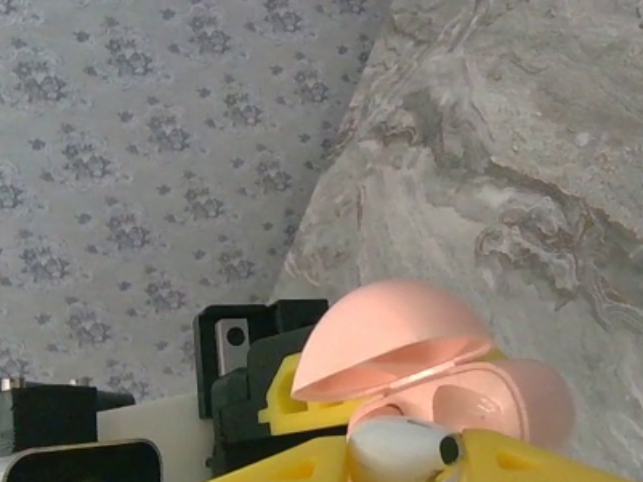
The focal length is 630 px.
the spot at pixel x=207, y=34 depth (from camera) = 692 millimeters
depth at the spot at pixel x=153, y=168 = 706 millimeters
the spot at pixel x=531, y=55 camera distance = 470 millimeters
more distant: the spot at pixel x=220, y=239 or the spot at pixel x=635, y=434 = The spot at pixel x=220, y=239
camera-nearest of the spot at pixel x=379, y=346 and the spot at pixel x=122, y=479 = The spot at pixel x=379, y=346
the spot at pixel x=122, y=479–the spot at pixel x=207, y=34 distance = 608 millimeters
